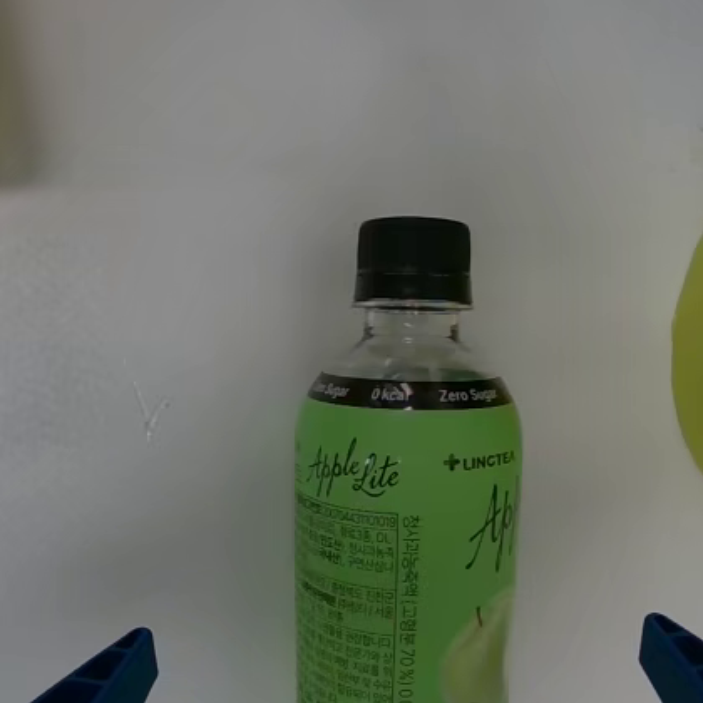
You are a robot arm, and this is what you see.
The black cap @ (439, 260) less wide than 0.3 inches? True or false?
False.
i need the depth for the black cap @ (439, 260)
Estimated at 16.6 centimeters.
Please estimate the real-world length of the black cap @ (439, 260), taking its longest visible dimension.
2.9 centimeters or so.
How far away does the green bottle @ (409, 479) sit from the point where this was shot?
Around 15.6 centimeters.
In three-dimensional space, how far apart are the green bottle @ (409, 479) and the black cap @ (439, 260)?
I get 5.6 centimeters.
